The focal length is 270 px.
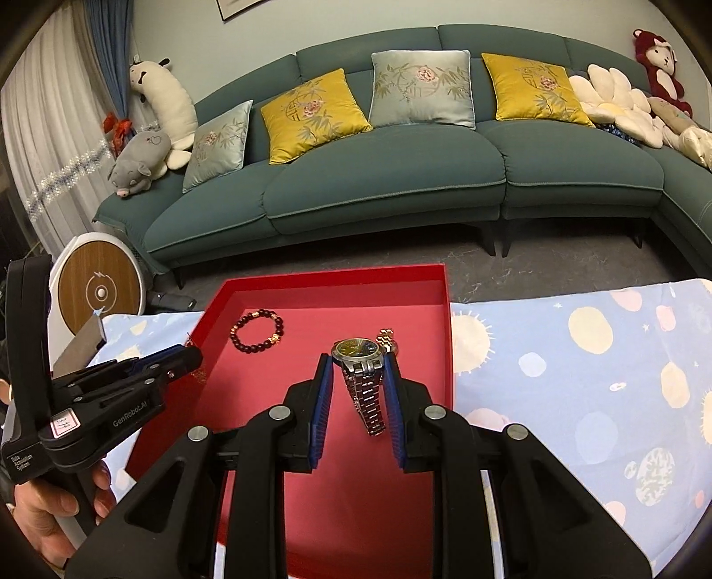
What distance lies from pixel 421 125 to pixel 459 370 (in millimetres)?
931

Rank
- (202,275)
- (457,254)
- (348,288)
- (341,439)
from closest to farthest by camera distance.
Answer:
(341,439) → (348,288) → (457,254) → (202,275)

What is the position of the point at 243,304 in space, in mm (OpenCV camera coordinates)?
(-137, 19, 313)

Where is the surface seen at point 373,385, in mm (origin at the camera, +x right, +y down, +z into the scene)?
(8, 43, 118)

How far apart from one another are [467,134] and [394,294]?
72.8 cm

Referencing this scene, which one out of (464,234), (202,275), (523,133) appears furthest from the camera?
(202,275)

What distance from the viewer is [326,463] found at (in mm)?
170

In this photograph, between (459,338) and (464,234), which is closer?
(459,338)

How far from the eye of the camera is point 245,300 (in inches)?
12.13

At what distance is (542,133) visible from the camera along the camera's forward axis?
60.1cm

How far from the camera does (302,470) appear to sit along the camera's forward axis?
0.205 ft

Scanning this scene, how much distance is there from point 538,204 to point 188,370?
833 mm

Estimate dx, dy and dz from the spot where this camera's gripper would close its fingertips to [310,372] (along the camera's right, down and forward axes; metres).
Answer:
(-0.042, 0.039, 0.107)

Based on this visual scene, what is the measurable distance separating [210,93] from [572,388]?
1.97 meters

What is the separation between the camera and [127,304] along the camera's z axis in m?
0.91

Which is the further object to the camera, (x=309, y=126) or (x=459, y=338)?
(x=309, y=126)

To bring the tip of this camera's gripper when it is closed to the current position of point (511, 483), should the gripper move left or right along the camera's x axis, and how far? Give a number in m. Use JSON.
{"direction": "right", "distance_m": 0.037}

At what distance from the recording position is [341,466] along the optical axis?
16.6cm

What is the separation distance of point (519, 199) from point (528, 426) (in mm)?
676

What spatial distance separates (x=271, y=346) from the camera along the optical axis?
269 mm

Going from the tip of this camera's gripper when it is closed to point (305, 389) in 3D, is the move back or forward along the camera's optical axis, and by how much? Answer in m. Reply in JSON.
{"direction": "back", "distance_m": 0.039}

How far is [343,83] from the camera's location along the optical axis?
94.5 centimetres

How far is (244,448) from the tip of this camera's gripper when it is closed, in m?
0.08

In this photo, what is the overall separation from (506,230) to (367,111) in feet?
2.37

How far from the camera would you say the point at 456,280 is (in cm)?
81.4

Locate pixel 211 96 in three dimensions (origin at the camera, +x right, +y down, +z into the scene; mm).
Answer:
(-854, -1132, 1150)

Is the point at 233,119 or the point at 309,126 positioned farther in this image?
the point at 233,119
